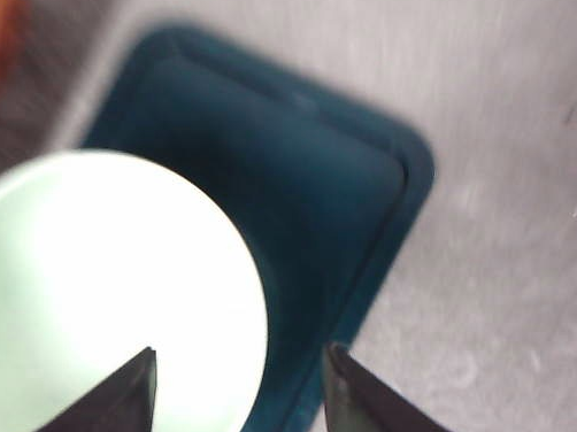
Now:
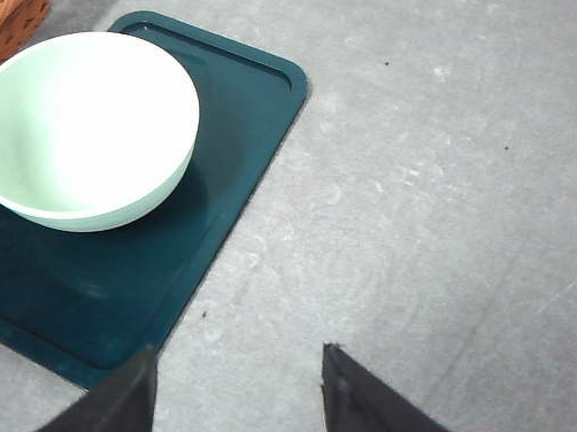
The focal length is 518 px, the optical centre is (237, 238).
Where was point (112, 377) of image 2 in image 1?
on the gripper
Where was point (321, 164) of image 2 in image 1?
[447, 315]
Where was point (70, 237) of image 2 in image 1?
hidden
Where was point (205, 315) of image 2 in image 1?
out of view
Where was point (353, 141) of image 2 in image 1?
[501, 274]
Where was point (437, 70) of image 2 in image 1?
out of view
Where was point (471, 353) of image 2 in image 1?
out of view
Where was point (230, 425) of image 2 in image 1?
out of view
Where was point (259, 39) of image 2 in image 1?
[355, 69]
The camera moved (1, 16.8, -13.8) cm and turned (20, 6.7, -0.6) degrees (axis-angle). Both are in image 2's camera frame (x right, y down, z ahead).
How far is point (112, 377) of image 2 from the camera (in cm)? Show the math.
In image 1: it moves with the camera, so can't triangulate
Depth by eye: about 10.7 cm
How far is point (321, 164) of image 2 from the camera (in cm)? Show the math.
In image 1: (447, 315)
Lens distortion: small
With the camera's turn undone = (447, 315) rotated by (-20, -6.7, 0.6) degrees = (398, 513)
Parallax in y = 513 - 164 = 349 px
Pixels from centre = 513 - 238 = 275 px
Depth = (focal length * move down - pixels from centre * move ahead) / parallax = (518 * 16.8 - 275 * (-13.8)) / 349 = (8702.4 - (-3795)) / 349 = 12497.4 / 349 = 35.8 cm
